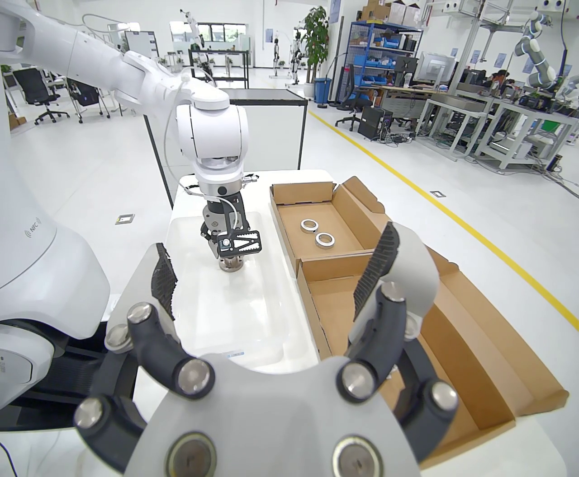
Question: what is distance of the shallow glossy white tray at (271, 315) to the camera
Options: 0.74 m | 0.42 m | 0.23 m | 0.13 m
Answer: 0.42 m

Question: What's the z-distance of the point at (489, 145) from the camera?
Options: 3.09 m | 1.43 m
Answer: 3.09 m

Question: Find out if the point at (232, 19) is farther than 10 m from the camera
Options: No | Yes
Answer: No

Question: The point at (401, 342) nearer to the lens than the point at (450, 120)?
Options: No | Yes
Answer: Yes

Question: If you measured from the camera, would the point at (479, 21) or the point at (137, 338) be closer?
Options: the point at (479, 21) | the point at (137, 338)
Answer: the point at (137, 338)

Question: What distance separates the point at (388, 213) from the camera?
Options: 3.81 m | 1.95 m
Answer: 1.95 m

